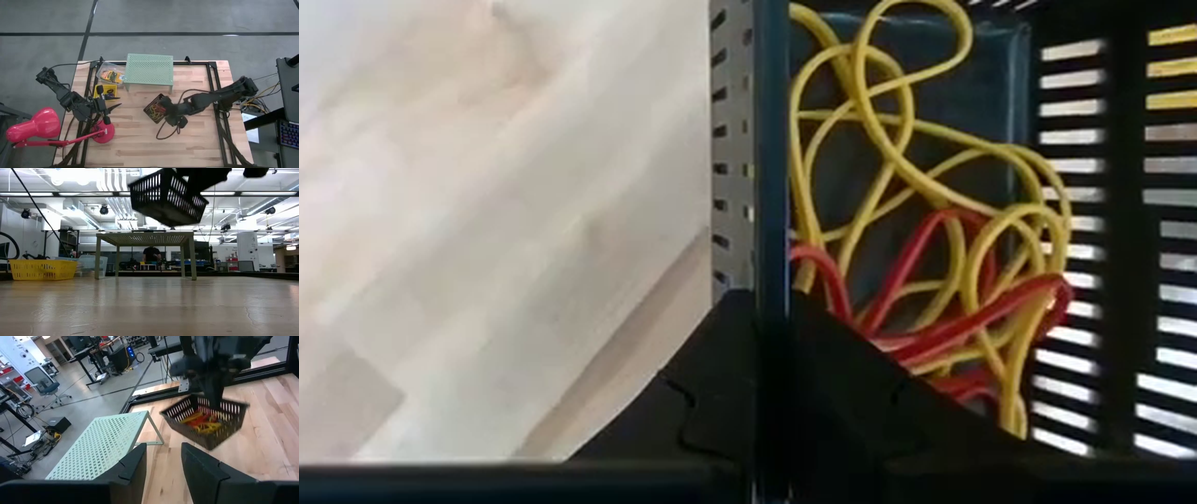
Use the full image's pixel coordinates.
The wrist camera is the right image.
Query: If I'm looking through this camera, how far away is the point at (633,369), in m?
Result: 0.279
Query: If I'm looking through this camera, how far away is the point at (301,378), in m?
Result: 0.222
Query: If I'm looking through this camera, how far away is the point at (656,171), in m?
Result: 0.279
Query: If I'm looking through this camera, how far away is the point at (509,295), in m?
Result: 0.254
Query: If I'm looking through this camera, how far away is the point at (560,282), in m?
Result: 0.262
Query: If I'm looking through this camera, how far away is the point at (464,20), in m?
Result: 0.239
